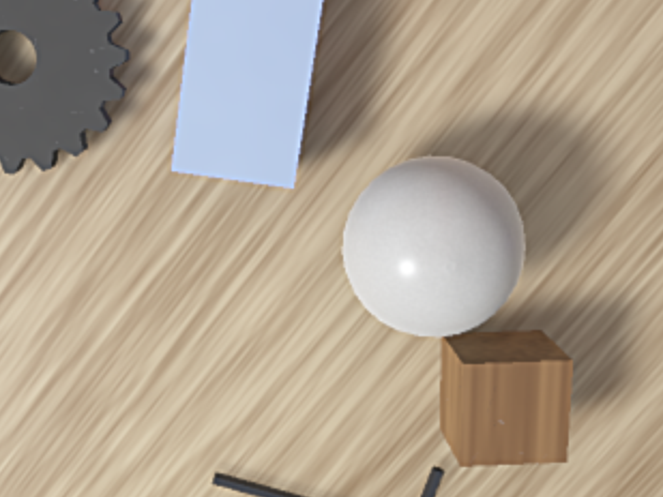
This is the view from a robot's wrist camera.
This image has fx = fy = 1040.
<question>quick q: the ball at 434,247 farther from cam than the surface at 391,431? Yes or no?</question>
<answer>No.</answer>
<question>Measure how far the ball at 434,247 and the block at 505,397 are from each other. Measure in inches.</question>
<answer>1.8 in.</answer>
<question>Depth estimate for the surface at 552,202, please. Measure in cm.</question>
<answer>25.4 cm.</answer>
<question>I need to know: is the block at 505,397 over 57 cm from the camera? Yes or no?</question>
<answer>No.</answer>
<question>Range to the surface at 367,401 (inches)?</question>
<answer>10.2 in.</answer>
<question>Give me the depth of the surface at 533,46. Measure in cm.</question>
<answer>24.7 cm.</answer>
